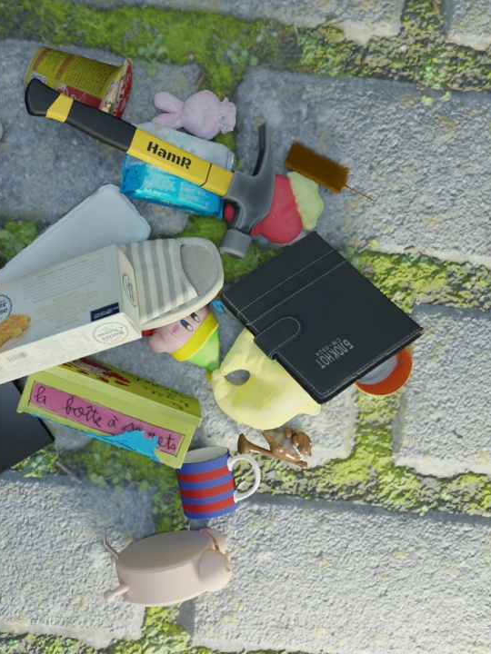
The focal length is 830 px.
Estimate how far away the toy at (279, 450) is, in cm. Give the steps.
Edge pixels: (239, 435), (311, 453)
Physical span ~ 10.1 cm
Span in the image = sqrt((311 - 239)**2 + (453 - 435)**2) = 74 px
Depth = focal length * physical span / span in the image = 830 * 10.1 / 74 = 113.3 cm
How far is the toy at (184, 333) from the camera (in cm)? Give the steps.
Edge pixels: (143, 334), (219, 334)
Physical span ~ 9.9 cm
Span in the image = 219 - 143 = 76 px
Depth = focal length * physical span / span in the image = 830 * 9.9 / 76 = 108.1 cm
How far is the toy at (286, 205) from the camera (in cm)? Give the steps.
Edge pixels: (228, 220), (304, 176)
Physical span ~ 11.5 cm
Span in the image = sqrt((304 - 228)**2 + (220 - 176)**2) = 88 px
Depth = focal length * physical span / span in the image = 830 * 11.5 / 88 = 108.5 cm
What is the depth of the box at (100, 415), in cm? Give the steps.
Edge pixels: (27, 377), (192, 437)
Physical span ~ 22.5 cm
Span in the image = sqrt((192 - 27)**2 + (437 - 377)**2) = 176 px
Depth = focal length * physical span / span in the image = 830 * 22.5 / 176 = 106.1 cm
